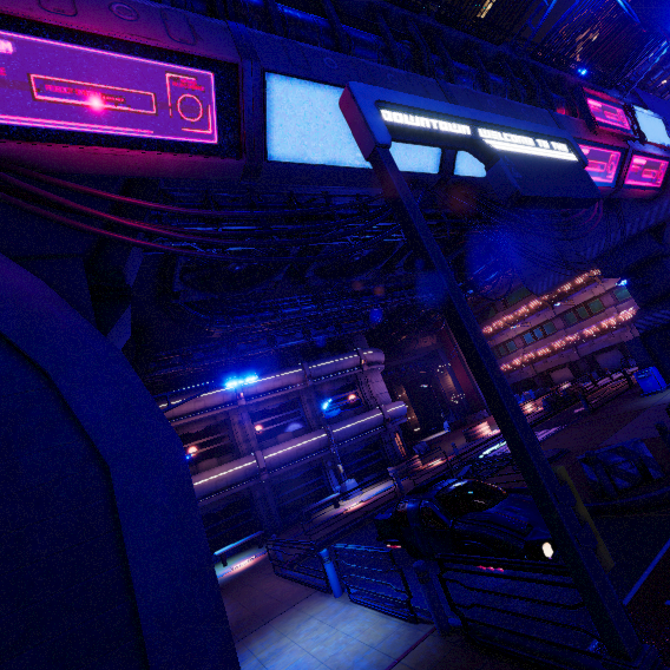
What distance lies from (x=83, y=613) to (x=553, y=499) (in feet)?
15.9

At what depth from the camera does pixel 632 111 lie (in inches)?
557

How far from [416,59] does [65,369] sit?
32.7 feet

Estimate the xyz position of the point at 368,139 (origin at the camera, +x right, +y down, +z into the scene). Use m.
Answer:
(0.39, -2.24, 4.29)

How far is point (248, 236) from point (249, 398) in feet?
63.4

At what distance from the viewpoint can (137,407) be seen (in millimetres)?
4834

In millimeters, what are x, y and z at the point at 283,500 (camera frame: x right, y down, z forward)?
(-3141, 10290, 23660)

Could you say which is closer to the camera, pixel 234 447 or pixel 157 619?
pixel 157 619

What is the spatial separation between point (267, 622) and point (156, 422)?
25.5ft

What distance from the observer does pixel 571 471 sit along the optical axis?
11.6m

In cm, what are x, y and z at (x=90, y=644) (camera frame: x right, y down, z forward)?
(-252, 320, 401)

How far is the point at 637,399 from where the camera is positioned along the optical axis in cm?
1833

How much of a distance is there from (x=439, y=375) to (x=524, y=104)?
3823 centimetres

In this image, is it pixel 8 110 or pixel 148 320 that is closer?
pixel 8 110

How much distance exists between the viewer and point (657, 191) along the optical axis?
16.6 meters

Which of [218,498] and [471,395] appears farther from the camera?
[471,395]

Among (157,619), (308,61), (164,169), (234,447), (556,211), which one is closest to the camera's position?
(157,619)

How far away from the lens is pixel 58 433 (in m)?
4.61

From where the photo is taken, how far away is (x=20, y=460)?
14.3 feet

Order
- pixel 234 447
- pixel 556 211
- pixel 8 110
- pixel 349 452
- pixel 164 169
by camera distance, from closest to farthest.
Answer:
pixel 8 110 < pixel 164 169 < pixel 556 211 < pixel 234 447 < pixel 349 452

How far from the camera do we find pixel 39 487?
4.34 m

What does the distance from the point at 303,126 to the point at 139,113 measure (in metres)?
2.74

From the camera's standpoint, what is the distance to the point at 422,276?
2933 centimetres
